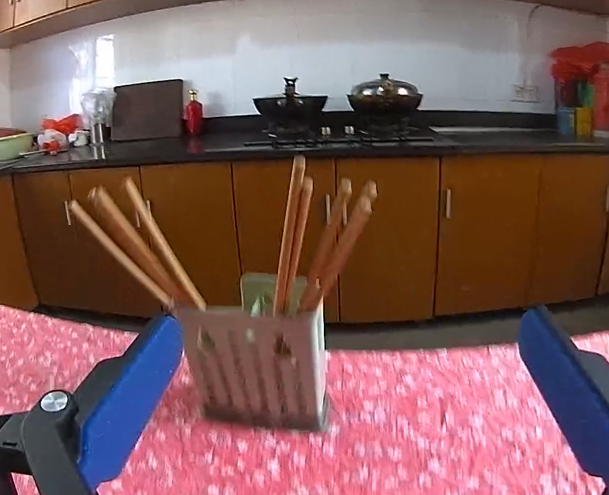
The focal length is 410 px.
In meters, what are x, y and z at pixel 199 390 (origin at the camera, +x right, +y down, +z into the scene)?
(-0.109, 0.147, 0.388)

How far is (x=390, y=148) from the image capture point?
4.519 ft

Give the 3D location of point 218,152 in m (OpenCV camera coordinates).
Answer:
(-0.319, -0.338, 1.435)

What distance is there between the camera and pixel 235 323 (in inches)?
13.30

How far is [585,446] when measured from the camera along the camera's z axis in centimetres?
6.4

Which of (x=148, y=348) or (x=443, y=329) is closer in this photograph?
(x=148, y=348)

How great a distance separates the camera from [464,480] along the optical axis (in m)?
0.298

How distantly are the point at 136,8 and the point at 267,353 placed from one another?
2.026 metres

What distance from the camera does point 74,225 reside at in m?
1.599

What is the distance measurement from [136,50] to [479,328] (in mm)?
2170

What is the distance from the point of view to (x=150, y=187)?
1498 millimetres

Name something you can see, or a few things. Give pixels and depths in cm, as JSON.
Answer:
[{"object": "red flowered tabletop", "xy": [418, 493], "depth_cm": 29.3}, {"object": "chopsticks", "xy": [297, 223], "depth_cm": 27.8}, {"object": "holder", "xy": [257, 365], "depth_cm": 35.9}]

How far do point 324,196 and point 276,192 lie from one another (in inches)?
6.80

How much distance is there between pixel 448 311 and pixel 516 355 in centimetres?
119.4

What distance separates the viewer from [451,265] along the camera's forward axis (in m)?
1.520

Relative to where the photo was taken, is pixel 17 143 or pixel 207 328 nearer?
pixel 207 328

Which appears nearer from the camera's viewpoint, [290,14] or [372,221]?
[372,221]

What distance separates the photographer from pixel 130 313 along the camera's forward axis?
1734 millimetres
